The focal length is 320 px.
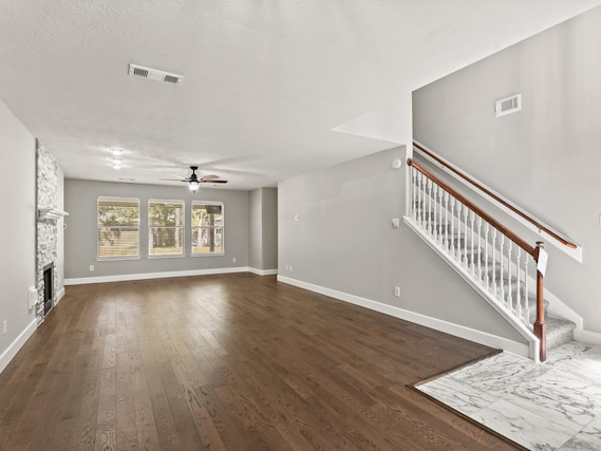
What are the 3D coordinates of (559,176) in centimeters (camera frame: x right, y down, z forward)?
(332, -62, 407)

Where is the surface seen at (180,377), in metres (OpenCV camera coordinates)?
(-1.07, 1.36, 2.91)

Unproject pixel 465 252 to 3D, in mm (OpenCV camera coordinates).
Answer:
(1968, 328, 3817)

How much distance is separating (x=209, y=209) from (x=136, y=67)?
7.27 m

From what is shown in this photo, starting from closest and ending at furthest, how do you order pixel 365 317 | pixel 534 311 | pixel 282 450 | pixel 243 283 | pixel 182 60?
pixel 282 450 → pixel 182 60 → pixel 534 311 → pixel 365 317 → pixel 243 283

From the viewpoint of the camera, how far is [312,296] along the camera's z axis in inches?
248

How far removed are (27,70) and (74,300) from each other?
4.95 meters

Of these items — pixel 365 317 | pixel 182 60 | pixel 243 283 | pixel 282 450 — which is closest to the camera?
pixel 282 450

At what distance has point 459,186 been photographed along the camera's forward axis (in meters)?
5.37

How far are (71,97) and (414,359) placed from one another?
4.19m

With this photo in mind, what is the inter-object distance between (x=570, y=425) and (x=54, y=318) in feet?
20.2

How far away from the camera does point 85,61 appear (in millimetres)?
2427

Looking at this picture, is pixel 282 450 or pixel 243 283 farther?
pixel 243 283

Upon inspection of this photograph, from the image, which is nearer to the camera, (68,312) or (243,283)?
(68,312)

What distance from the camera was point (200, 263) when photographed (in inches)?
369

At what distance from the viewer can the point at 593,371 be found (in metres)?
2.96

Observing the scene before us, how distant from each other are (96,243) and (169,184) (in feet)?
7.43

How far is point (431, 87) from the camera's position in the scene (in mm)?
6103

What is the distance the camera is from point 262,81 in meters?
2.78

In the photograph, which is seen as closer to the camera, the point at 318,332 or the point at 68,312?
the point at 318,332

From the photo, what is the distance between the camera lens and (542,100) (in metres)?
4.27

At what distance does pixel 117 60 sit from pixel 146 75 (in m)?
0.24

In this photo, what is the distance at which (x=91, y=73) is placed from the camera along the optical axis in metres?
2.60
